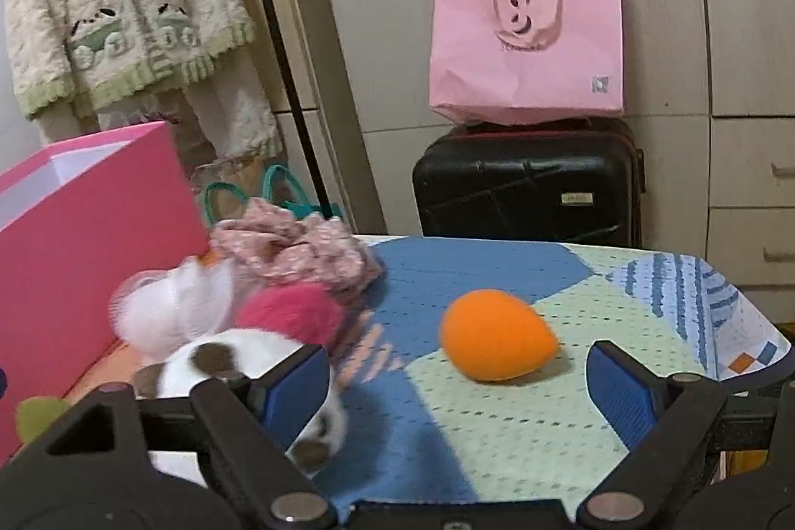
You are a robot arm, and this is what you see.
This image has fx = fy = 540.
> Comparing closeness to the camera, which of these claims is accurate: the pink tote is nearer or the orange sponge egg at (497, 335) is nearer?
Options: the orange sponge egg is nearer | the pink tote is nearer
the orange sponge egg is nearer
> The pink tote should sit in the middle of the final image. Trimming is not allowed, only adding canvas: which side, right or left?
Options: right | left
right
